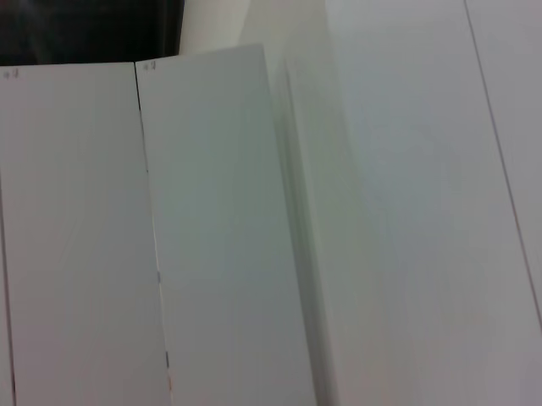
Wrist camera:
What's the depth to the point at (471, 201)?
65 cm
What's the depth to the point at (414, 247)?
79 cm
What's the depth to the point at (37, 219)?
142 cm
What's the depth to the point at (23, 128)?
146 cm
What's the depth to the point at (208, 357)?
137 cm
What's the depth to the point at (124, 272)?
141 cm
